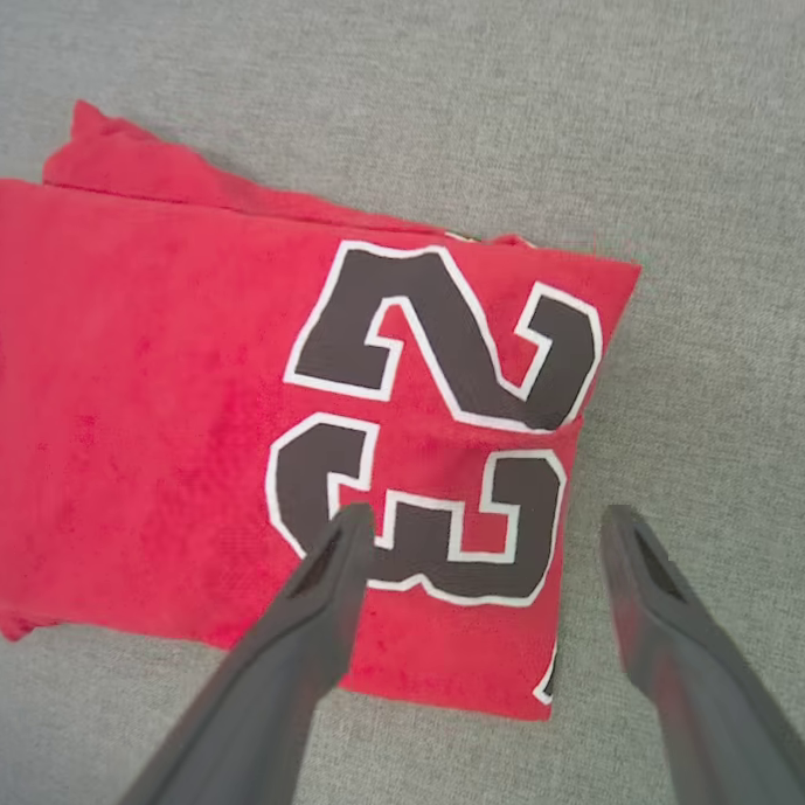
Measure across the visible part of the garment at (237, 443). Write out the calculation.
Physical span ≈ 14.4 cm
Opposite edges: (203, 640), (282, 192)
Apparent span = √((282 − 203)² + (640 − 192)²) = 455 px
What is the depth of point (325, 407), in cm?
14.2
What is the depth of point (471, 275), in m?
0.14
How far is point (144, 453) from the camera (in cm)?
16.5
